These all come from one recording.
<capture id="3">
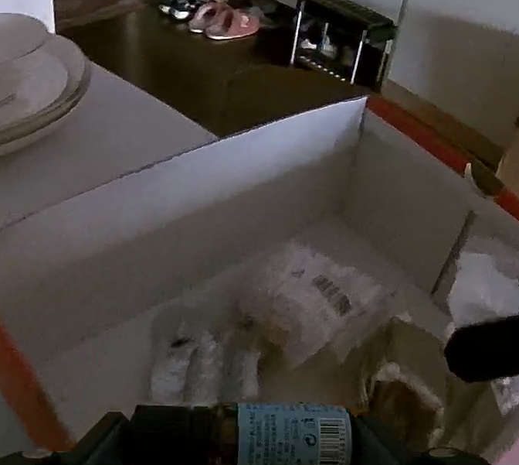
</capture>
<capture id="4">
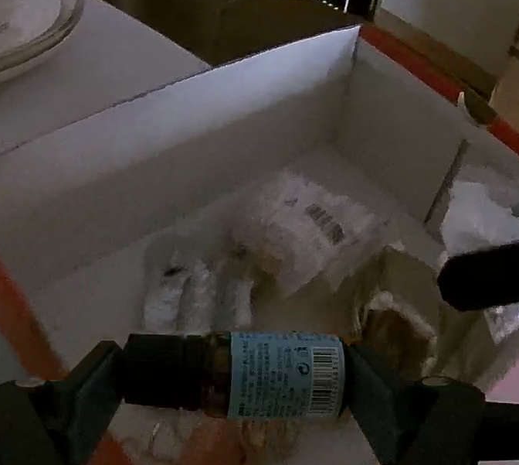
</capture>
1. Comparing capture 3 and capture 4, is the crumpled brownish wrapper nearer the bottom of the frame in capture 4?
No.
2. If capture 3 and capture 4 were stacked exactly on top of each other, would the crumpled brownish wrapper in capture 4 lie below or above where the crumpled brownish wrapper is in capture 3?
Above.
